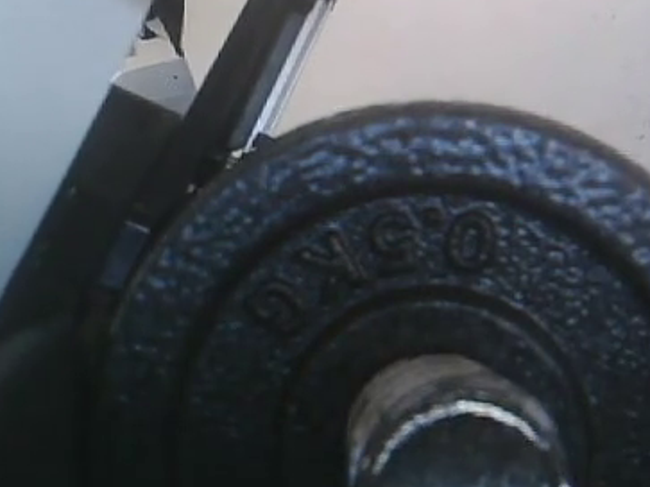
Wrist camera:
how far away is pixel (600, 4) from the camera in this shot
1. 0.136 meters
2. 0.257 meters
2
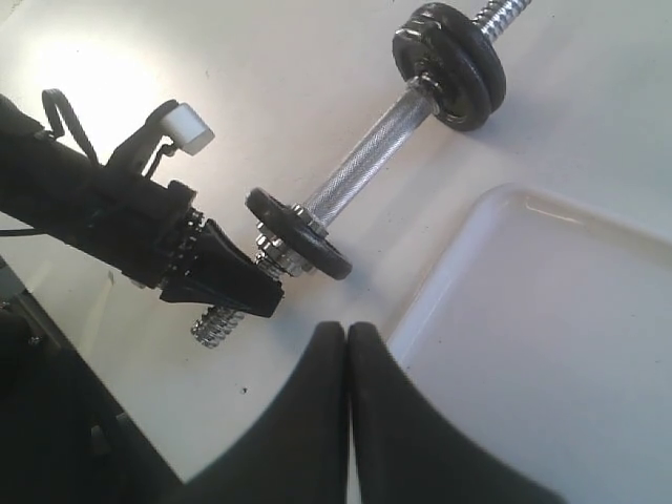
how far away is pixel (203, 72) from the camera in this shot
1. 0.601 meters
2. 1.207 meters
1
